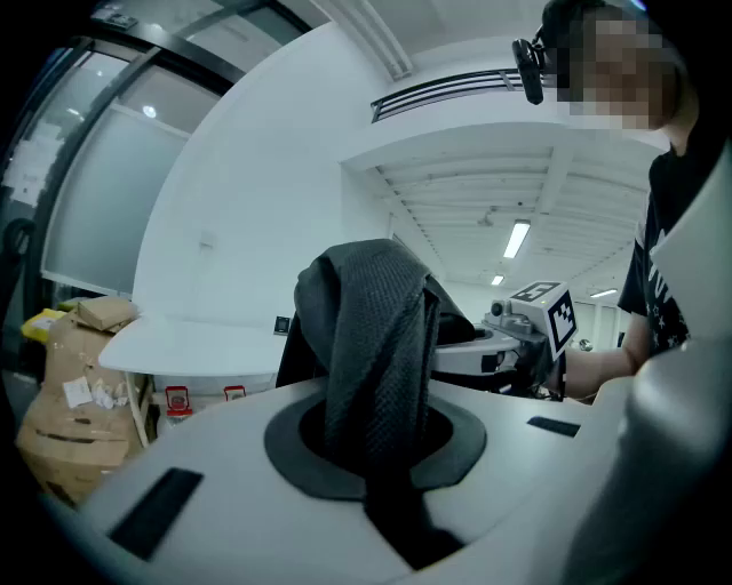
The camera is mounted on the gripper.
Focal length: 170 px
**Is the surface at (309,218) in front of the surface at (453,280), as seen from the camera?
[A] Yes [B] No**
[A] Yes

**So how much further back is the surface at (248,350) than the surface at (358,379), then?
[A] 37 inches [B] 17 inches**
[A] 37 inches

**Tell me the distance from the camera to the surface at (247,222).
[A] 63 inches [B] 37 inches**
[B] 37 inches

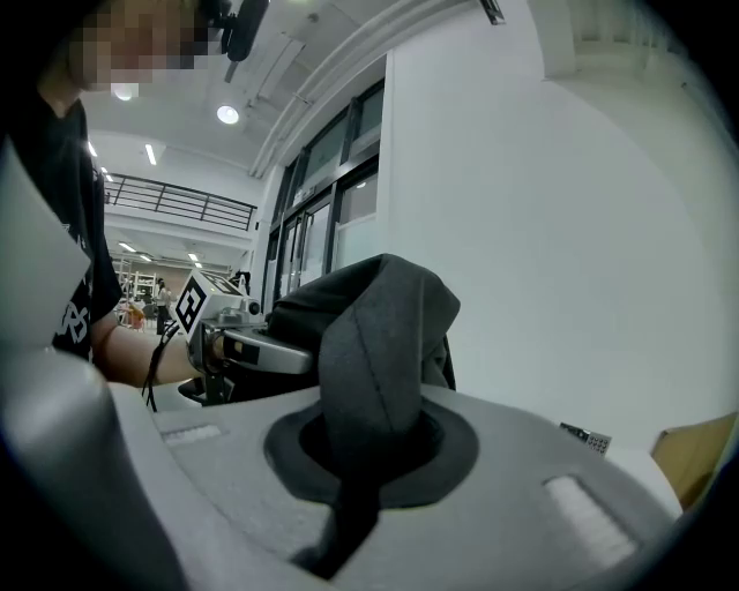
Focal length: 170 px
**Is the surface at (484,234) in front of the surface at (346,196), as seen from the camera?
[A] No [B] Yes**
[B] Yes

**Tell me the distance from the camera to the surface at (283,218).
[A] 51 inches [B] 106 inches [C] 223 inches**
[B] 106 inches

